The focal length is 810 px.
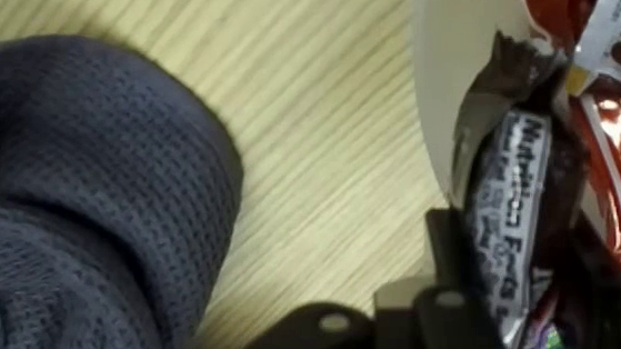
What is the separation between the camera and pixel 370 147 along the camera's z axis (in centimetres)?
28.9

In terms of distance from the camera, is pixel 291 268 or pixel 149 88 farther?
pixel 291 268

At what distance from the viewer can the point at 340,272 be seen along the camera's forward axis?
311 mm

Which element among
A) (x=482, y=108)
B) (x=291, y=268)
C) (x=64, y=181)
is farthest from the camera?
(x=291, y=268)

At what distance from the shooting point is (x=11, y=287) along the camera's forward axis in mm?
281

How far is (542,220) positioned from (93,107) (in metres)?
0.177

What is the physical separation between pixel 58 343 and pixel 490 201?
19.2 centimetres

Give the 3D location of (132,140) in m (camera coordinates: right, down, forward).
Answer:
(-0.059, -0.011, 0.275)

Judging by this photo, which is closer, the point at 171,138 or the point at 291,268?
the point at 171,138

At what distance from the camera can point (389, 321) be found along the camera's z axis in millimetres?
130

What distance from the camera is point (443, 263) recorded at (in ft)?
0.469

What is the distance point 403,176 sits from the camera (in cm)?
29.3

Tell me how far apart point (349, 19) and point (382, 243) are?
86mm

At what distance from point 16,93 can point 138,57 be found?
0.131 ft

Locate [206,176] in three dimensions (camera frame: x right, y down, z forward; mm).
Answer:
(-35, 1, 278)

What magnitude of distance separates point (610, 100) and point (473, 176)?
2.41 inches

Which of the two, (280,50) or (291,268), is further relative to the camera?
(291,268)

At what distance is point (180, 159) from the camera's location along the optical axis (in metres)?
0.275

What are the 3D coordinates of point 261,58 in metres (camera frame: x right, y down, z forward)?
(-0.016, -0.039, 0.277)

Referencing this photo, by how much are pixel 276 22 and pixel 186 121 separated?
4.5 cm

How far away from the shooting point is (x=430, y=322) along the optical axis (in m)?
0.120

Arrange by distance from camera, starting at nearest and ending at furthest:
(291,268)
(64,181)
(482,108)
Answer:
(482,108)
(64,181)
(291,268)

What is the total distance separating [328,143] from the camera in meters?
0.289
